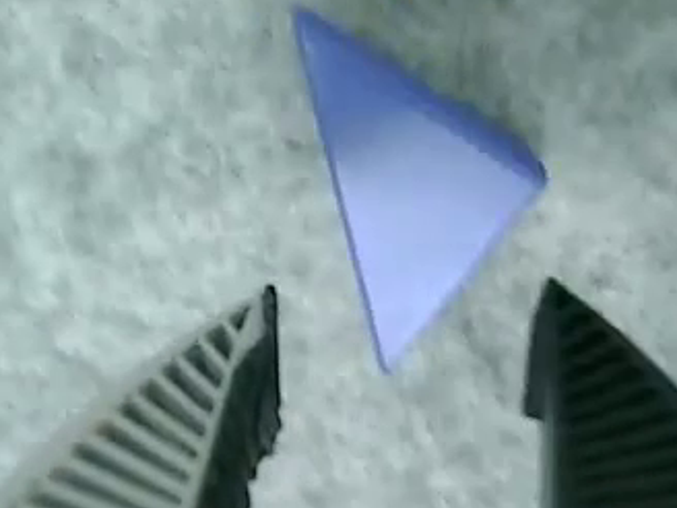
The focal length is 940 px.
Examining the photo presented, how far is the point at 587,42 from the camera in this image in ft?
0.495

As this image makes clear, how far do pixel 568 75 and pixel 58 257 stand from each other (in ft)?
0.323

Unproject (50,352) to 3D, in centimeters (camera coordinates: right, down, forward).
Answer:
(-5.6, 1.9, 18.6)

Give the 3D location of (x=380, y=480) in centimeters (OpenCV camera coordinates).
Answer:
(0.8, 4.3, 18.7)

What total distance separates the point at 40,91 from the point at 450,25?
0.073 metres

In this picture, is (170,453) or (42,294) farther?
(42,294)

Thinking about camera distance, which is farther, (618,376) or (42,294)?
(42,294)

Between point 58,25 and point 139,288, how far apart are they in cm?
5.0

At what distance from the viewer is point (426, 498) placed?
18.7cm

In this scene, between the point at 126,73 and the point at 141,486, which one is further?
the point at 126,73

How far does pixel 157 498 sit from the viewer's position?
0.299 feet

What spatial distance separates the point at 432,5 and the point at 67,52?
0.064 m

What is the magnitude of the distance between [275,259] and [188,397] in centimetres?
6.7

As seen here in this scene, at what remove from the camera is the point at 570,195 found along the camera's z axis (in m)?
0.162

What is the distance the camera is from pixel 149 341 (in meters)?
0.181

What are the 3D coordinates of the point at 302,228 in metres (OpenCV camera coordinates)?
(-0.006, -0.005, 0.169)

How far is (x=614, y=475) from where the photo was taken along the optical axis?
0.093m

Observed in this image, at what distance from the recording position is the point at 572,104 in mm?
156

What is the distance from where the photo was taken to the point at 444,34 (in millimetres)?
152

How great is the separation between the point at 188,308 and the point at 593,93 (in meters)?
0.083

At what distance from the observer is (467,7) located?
15.0cm
